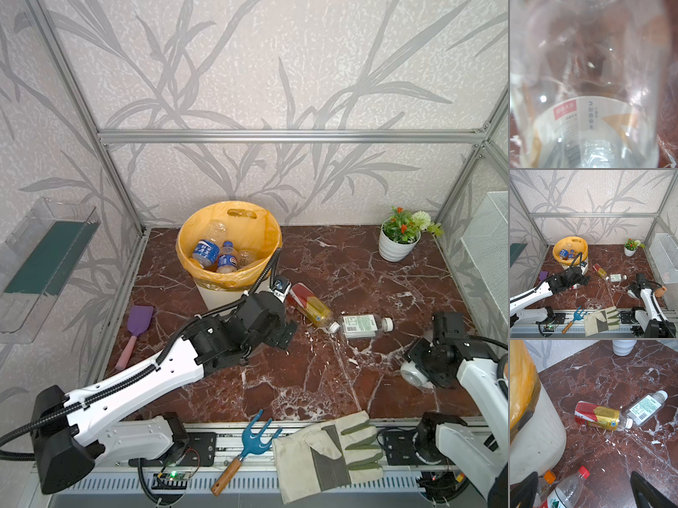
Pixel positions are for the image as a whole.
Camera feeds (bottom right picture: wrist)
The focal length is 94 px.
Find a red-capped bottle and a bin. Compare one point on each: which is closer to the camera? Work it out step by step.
Red-capped bottle: at (570, 486), depth ≈ 24.2 cm
Bin: at (537, 444), depth ≈ 16.2 cm
Compare the depths: 16.2 < 24.2
Answer: bin
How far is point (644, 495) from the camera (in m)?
0.07
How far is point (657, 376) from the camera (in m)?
0.41
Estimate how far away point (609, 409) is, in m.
0.29
